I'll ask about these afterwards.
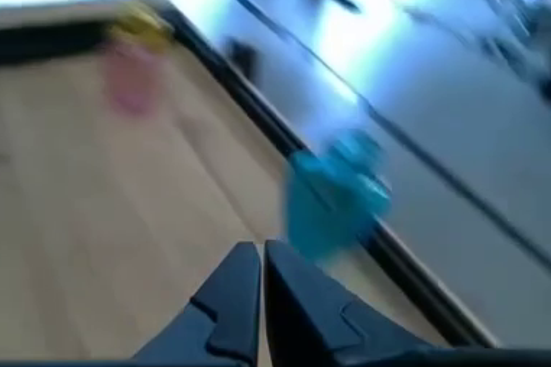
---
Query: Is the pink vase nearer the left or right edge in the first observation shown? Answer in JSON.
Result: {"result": "left"}
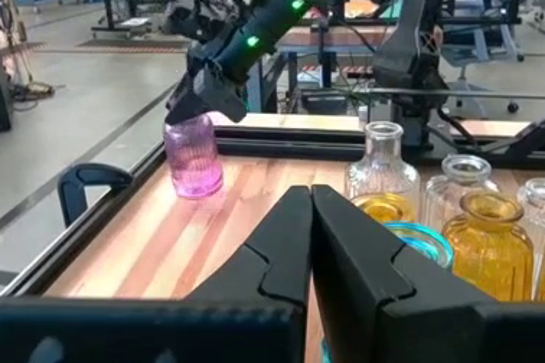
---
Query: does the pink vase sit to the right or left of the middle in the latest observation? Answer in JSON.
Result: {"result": "left"}
